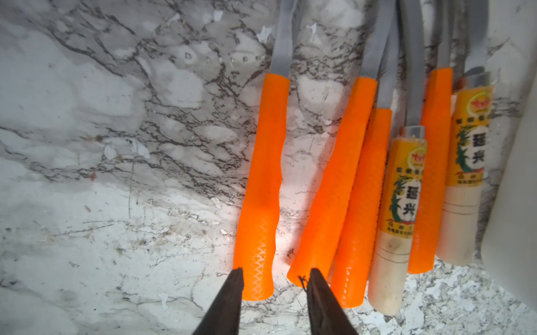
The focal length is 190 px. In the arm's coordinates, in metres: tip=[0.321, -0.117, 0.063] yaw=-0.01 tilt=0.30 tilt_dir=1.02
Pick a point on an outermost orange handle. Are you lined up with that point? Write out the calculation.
Outermost orange handle: pixel (263, 173)
Spot straight below the gripper: (264, 243)
Gap right in the image ≈ 0.001 m
Gap up in the image ≈ 0.043 m
Image right, in the arm's axes = (cos(yaw), sin(yaw)) = (cos(-0.01), sin(-0.01)) = (1.000, -0.010)
Image up, in the arm's axes = (-sin(yaw), cos(yaw)) = (0.010, 1.000)
Move = gap right × image right + gap up × image up = 0.001 × (1.000, -0.010) + 0.043 × (0.010, 1.000) = (0.001, 0.043) m
New position = tip + move = (0.321, -0.117) + (0.001, 0.043) = (0.322, -0.074) m
Distance to move = √(0.001² + 0.043²) = 0.043 m
Lined up (within 0.02 m)? 0.043 ≥ 0.02, so no
